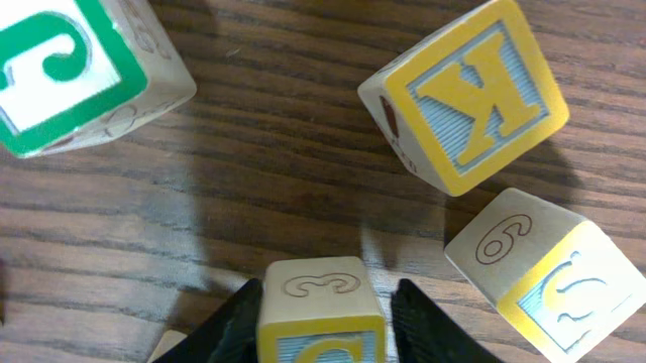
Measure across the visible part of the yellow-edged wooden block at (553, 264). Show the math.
Real size ≈ 2.9 cm
Edges: (501, 314), (595, 226)
Size in the image = √((595 − 501)² + (314 − 226)²) = 129 px
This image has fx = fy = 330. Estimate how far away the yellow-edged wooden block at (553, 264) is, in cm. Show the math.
Distance = focal length × real size / size in the image = 330 × 2.9 / 129 = 7.4 cm
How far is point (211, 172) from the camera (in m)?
0.094
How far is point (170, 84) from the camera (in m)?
0.070
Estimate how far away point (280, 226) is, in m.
0.099
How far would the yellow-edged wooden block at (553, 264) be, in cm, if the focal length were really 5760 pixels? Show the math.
Distance = focal length × real size / size in the image = 5760 × 2.9 / 129 = 129.5 cm
